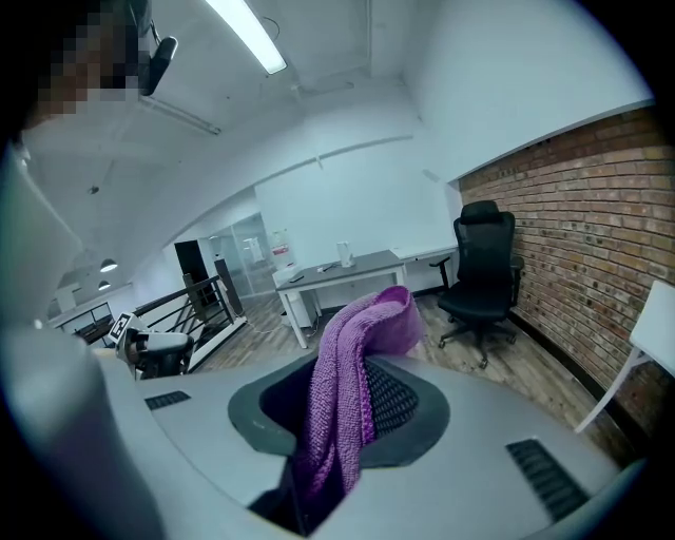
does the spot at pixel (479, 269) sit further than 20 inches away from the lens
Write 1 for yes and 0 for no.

1

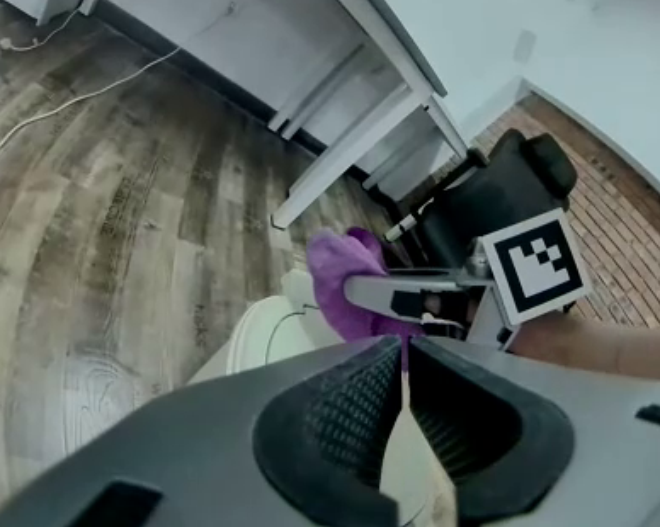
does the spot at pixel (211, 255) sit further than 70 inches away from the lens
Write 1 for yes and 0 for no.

0

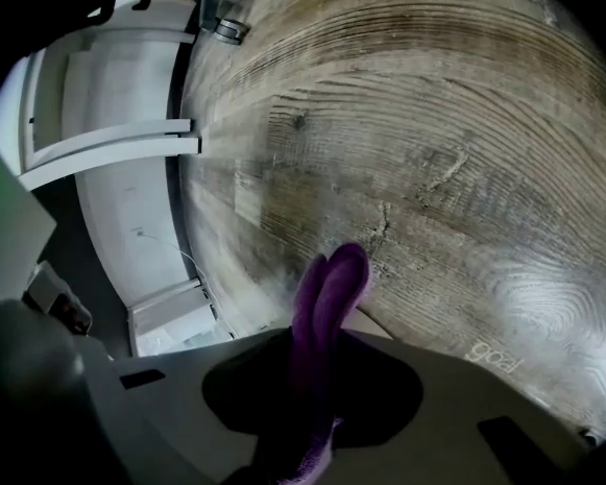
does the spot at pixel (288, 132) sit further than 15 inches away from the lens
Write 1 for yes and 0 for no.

0

